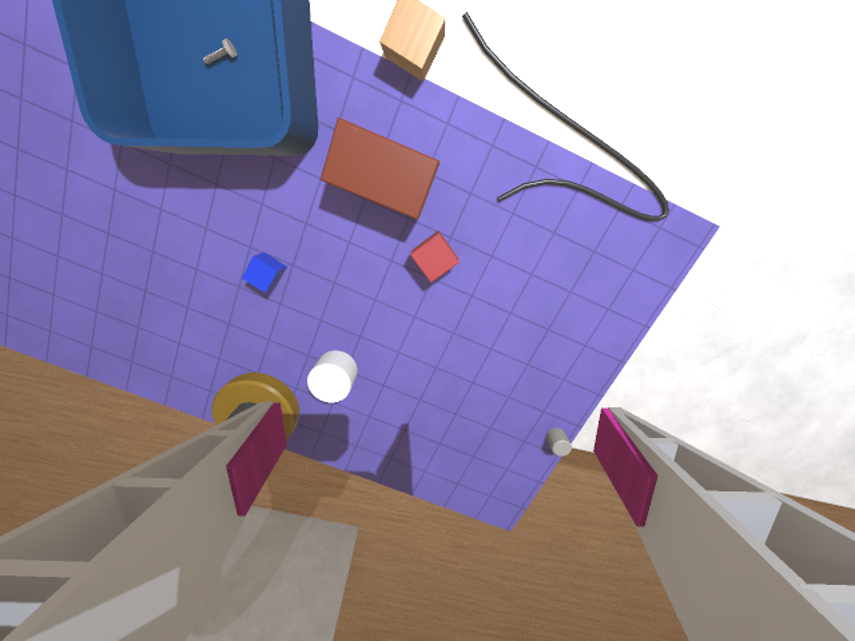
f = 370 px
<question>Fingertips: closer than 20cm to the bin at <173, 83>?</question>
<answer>No.</answer>
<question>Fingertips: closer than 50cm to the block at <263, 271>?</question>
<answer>Yes.</answer>
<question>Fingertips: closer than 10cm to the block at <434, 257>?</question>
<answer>No.</answer>
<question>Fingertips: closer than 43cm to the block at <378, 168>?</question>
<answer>Yes.</answer>
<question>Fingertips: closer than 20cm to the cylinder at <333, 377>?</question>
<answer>No.</answer>
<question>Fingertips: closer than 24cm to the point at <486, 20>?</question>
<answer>No.</answer>
